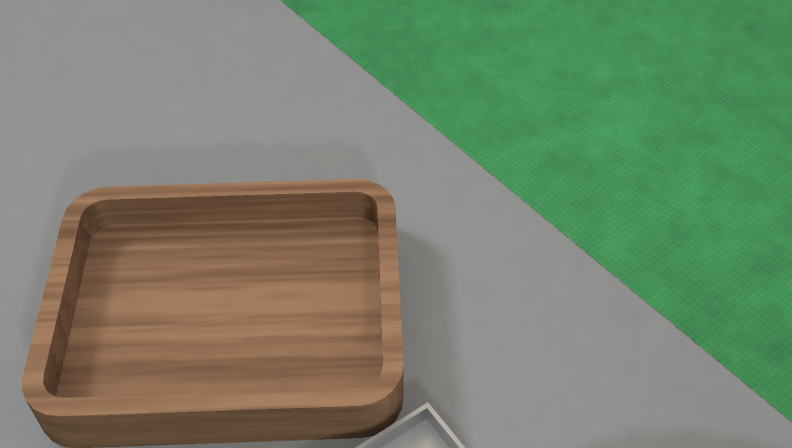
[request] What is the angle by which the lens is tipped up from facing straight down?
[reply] around 41°
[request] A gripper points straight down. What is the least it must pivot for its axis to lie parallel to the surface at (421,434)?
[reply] around 90°
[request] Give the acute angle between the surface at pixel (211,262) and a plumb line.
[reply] around 90°
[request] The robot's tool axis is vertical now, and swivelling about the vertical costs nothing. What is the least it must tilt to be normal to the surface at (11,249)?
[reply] around 0°
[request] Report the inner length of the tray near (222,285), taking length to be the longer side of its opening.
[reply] around 6 in
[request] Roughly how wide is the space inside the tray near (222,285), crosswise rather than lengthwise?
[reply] around 4 in
